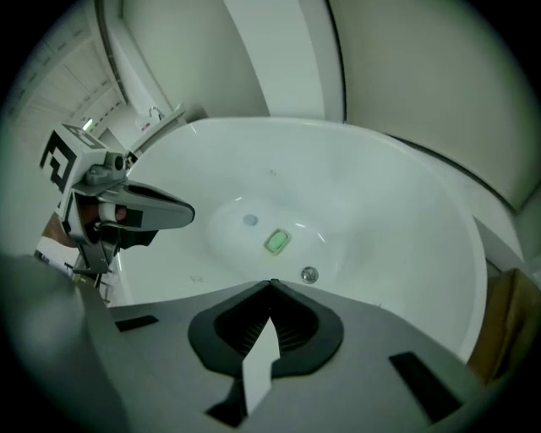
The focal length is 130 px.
1. What's the straight distance from point (326, 187) over to the stopper located at (308, 275) (cm)? Use a full sentence.
The actual distance between point (326, 187) and the stopper located at (308, 275) is close to 33.8 centimetres.
2. Next: point (177, 164) or the stopper located at (308, 275), which is closer to the camera? Use a full sentence.
Measured from the camera, the closer of point (177, 164) and the stopper located at (308, 275) is the stopper located at (308, 275).
3. what's the real distance point (247, 119) to point (376, 167)
Report lengths in cm. Use a full sentence.
The Euclidean distance from point (247, 119) to point (376, 167) measures 44.4 centimetres.
4. How far away from the viewer does point (250, 155) sit (cm)? Use a full sentence.
Point (250, 155) has a depth from the camera of 52.0 centimetres.
5. how far away is point (358, 208) from point (177, 164)
Report lengths in cm. Use a full sentence.
Going straight from point (177, 164) to point (358, 208) covers 93.2 centimetres.
